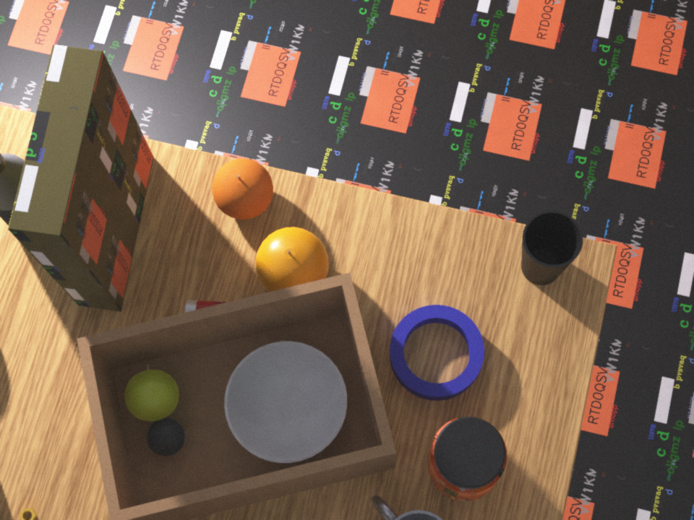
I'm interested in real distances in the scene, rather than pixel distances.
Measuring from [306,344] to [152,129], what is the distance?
3.078ft

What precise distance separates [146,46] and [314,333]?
3.439ft

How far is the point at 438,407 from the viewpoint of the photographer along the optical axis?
1399mm

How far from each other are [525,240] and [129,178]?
0.45 meters

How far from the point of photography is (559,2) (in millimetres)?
2295

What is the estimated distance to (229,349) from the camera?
142.3 centimetres

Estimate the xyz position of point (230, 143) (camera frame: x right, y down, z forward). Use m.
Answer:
(-0.212, -0.212, 2.231)

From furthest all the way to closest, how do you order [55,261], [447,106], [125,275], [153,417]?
[447,106], [125,275], [153,417], [55,261]

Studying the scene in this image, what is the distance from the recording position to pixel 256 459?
4.543 ft

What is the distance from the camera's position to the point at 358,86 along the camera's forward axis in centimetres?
225.7

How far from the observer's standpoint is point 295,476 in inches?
49.68

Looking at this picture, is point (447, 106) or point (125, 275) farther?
point (447, 106)

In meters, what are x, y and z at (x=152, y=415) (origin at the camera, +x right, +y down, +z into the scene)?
(-0.213, 0.171, 1.347)

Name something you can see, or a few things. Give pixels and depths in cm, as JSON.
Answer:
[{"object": "bowl", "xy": [285, 401], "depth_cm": 139.9}]

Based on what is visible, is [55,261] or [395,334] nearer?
[55,261]

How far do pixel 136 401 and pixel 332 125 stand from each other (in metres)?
1.00

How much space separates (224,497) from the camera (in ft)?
4.16

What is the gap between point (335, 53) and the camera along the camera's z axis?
227.7 centimetres
